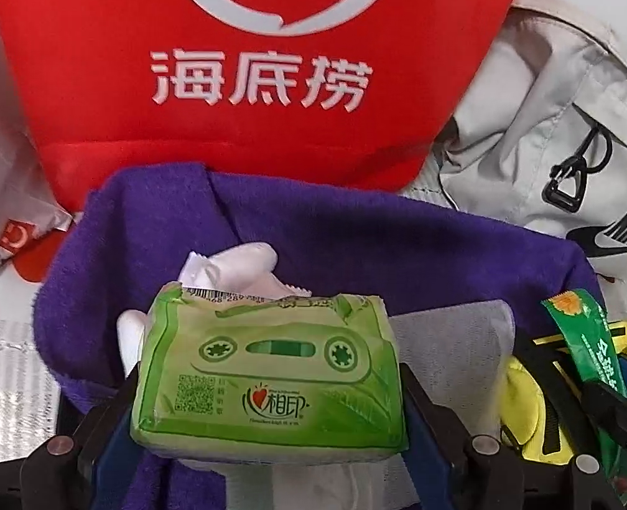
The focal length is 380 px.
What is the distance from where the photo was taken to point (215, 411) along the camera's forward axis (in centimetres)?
8.3

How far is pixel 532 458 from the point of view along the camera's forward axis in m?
0.155

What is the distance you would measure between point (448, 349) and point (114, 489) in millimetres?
130

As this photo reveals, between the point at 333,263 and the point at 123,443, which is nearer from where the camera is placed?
the point at 123,443

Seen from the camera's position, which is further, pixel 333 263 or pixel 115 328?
pixel 333 263

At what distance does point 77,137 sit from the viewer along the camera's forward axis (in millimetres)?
152

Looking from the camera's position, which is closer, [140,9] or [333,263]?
[140,9]

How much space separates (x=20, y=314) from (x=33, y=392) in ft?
0.140

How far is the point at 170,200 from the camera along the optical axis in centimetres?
17.2

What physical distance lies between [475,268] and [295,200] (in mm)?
132

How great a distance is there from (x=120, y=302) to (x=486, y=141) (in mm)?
241

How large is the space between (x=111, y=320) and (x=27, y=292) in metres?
0.065

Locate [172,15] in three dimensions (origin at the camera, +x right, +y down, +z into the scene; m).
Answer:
(-0.050, -0.091, 0.116)

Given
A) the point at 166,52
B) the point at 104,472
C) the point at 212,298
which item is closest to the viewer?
the point at 104,472

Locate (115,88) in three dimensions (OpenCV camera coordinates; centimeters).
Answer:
(-8.2, -7.2, 13.6)

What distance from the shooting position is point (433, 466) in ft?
0.243

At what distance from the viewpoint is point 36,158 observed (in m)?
0.176

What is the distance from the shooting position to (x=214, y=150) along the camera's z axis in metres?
0.179

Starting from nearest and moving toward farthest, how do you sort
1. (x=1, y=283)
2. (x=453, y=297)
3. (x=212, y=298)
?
(x=212, y=298) → (x=1, y=283) → (x=453, y=297)

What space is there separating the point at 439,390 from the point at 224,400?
98 millimetres

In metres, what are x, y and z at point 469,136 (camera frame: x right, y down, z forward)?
(0.103, -0.077, 0.225)

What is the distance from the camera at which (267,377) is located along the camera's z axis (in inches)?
3.54

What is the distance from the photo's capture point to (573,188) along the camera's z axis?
21.3 centimetres
